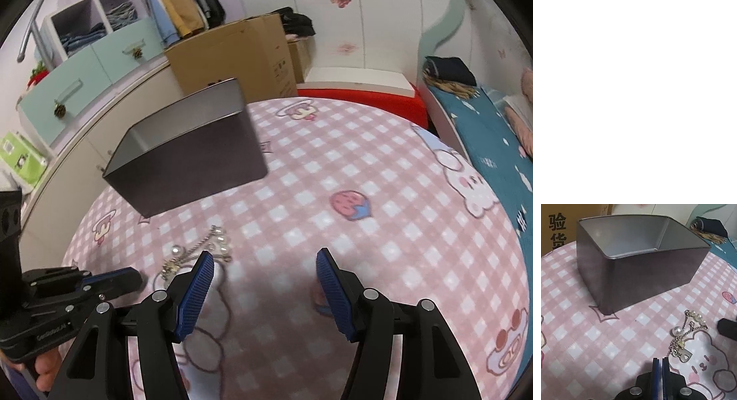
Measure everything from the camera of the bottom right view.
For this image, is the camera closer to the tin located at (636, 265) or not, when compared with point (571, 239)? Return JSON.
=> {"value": true}
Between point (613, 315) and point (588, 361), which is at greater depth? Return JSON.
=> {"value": "point (613, 315)"}
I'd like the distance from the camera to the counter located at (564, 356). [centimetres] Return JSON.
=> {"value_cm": 11.5}
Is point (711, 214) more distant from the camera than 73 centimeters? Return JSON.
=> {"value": true}
